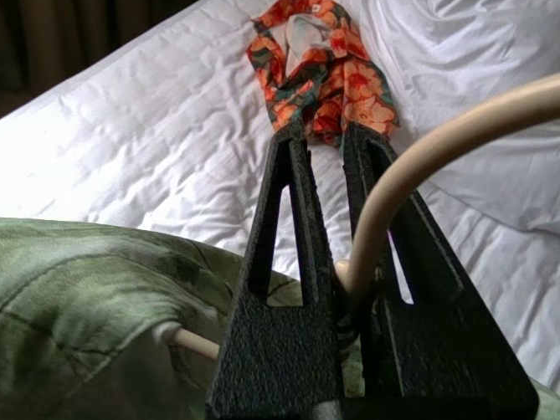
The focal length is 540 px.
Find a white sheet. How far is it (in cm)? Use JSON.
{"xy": [131, 150], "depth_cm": 99.1}
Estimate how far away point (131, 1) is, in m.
1.807
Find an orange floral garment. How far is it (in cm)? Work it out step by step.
Location: (331, 93)
Edges: (263, 90), (366, 52)
Span in the image = √((366 − 263)² + (90 − 52)²) = 110 px
True span ≈ 22.3 cm
Depth = focal length × true span ÷ span in the image = 540 × 22.3 ÷ 110 = 109.5 cm
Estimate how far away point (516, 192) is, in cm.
96.0
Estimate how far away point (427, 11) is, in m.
0.987
